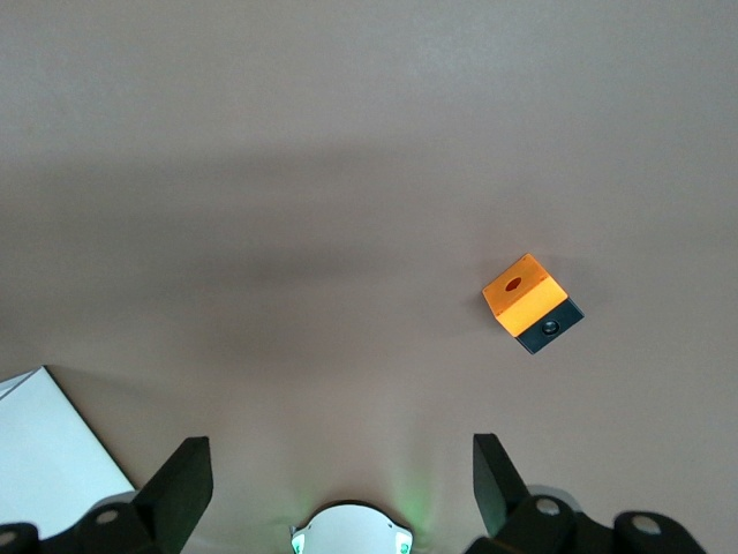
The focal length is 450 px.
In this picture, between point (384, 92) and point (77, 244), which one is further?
point (77, 244)

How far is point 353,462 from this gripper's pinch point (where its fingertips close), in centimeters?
52.2

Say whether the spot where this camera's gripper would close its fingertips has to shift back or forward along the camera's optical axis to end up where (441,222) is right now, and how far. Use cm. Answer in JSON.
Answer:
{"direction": "forward", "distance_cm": 34.2}

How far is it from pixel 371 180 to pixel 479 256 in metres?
0.152

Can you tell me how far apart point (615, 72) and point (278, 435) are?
0.599m

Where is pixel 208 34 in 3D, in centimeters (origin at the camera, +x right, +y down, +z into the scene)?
(-16.3, -24.3, 43.9)

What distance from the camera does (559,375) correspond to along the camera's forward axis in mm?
579

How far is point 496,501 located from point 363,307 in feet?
1.415

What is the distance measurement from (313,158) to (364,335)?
224 millimetres

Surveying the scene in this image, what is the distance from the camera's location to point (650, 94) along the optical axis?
17.70 inches

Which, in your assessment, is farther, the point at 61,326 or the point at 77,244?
the point at 61,326

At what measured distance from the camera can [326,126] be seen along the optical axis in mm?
470

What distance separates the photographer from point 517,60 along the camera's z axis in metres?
0.441

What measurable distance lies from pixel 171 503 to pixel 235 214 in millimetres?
424

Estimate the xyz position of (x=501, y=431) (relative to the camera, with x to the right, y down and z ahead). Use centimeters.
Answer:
(17.9, 21.1, 61.6)

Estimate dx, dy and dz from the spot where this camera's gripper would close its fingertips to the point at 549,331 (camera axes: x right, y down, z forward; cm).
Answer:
(20.1, -0.3, 31.2)

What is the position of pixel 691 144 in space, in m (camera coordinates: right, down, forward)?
(0.337, -0.141, 0.467)

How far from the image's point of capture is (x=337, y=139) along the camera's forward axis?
0.475 metres

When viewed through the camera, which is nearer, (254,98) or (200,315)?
(254,98)

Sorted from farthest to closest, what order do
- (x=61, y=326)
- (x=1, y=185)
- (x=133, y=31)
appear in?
(x=61, y=326)
(x=1, y=185)
(x=133, y=31)

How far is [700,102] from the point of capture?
45.1 cm

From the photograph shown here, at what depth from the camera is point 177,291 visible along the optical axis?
0.547m

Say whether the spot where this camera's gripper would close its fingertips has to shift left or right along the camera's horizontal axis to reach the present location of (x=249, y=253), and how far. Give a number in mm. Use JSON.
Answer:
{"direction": "left", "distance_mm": 133}

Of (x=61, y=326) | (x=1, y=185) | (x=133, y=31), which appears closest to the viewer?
(x=133, y=31)

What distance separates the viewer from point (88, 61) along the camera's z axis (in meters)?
0.451

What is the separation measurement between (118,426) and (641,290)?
0.718 metres

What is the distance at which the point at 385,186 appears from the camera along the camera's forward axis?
493 mm
